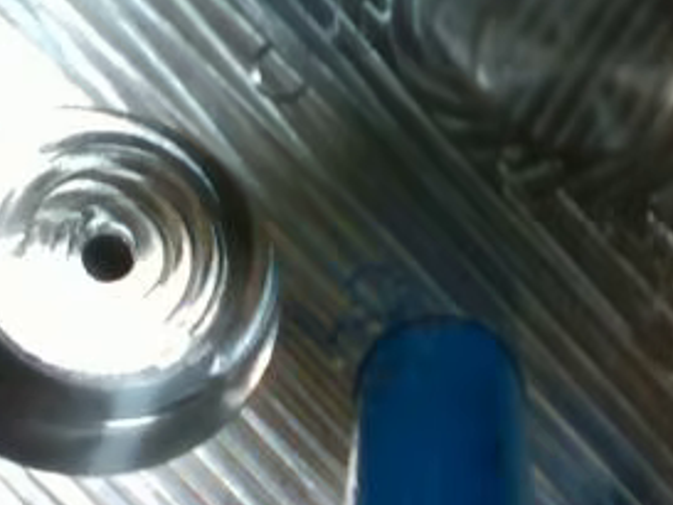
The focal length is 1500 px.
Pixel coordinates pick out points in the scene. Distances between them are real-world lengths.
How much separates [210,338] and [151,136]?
23 mm

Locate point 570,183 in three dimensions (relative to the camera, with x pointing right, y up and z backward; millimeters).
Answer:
(25, 7, -159)

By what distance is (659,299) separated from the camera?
0.162m

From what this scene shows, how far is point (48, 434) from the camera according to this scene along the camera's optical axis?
0.166 meters

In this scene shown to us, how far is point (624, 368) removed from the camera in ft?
0.539

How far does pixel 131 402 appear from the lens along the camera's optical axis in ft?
0.544

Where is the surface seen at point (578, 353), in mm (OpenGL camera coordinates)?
(26, -11, -164)

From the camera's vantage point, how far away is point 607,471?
16.7 cm

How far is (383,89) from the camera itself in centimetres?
15.6

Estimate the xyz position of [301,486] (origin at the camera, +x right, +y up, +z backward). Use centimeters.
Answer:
(-0.4, -2.6, -16.7)

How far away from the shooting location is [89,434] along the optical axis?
16.6 centimetres

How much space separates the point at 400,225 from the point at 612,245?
0.023m

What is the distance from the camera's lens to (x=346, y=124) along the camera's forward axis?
157mm

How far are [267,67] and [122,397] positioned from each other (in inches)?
1.59

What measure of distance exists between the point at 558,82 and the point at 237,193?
3.6cm

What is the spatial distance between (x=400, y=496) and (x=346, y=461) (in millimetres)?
42

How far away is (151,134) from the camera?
157mm
